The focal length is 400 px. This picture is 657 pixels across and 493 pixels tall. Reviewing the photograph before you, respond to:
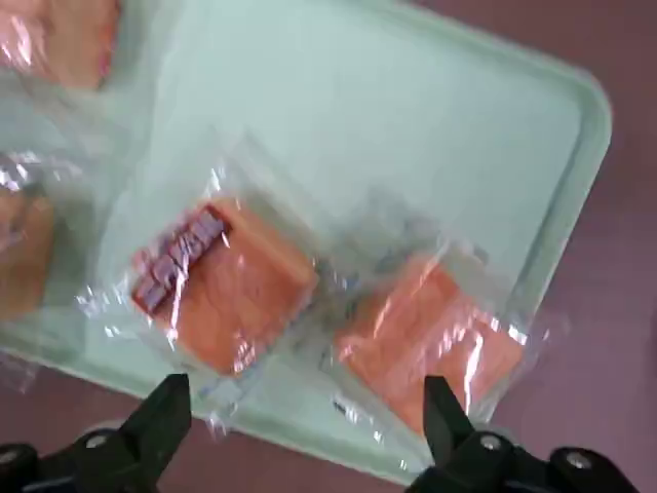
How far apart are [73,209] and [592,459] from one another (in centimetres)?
26.9

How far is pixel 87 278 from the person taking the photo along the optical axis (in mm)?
241

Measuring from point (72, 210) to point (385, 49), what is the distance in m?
0.206

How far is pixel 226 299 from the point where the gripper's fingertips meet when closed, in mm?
62

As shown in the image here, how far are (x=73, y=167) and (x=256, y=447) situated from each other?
0.205 m

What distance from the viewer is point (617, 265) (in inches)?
9.25

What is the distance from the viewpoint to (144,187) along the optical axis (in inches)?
9.25

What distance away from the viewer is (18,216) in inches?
8.24

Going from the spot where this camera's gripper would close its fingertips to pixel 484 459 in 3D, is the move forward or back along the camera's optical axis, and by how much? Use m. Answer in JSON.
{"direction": "back", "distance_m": 0.067}

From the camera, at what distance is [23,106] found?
0.752ft

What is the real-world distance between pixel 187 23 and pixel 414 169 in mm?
153

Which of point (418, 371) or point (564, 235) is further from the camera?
point (564, 235)

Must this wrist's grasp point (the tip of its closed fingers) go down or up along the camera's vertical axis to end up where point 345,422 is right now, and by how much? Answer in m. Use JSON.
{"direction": "down", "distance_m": 0.057}

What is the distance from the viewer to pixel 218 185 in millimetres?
235

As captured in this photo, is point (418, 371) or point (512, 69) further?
point (512, 69)

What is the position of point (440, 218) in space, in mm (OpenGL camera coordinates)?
(65, 20, -234)

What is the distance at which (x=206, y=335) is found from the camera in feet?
0.640

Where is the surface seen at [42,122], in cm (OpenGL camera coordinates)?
(-16.8, 7.6, -23.0)

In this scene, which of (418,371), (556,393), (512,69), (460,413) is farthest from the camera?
(556,393)

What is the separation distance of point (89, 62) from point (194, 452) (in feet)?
0.785

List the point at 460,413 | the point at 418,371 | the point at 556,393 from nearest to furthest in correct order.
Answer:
1. the point at 460,413
2. the point at 418,371
3. the point at 556,393

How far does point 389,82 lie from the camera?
22.6cm

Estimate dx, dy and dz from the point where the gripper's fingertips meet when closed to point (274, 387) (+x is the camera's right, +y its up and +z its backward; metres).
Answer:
(-0.026, -0.034, -0.093)

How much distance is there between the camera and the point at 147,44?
0.225 metres

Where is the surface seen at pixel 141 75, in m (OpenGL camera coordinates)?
(-0.109, 0.102, -0.227)

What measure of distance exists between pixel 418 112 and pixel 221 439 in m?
0.235

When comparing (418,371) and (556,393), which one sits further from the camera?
(556,393)
